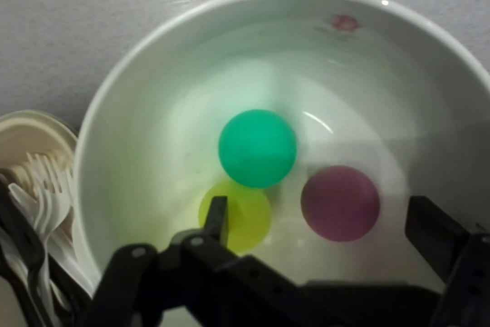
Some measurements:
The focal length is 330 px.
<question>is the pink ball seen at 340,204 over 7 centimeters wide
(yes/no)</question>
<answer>no</answer>
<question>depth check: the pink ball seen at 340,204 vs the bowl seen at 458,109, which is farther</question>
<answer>the pink ball</answer>
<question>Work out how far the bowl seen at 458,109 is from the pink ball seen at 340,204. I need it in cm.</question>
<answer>8.1 centimeters</answer>
